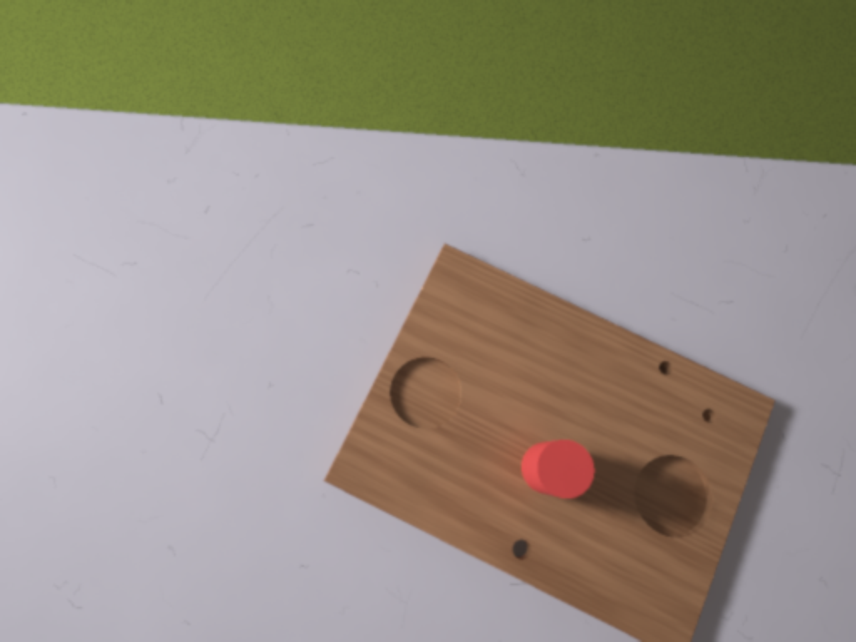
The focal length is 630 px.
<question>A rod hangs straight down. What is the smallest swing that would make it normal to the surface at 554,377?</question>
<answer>0 degrees.</answer>
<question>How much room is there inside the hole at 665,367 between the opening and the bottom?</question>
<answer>8 millimetres.</answer>
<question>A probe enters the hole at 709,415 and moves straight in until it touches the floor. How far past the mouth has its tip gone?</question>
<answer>6 millimetres.</answer>
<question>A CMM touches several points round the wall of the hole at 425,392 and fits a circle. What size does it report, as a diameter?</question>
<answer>35 millimetres.</answer>
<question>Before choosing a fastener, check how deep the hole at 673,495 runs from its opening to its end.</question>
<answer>7 millimetres.</answer>
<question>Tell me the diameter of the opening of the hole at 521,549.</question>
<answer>9 millimetres.</answer>
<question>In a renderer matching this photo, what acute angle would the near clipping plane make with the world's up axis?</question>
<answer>77 degrees.</answer>
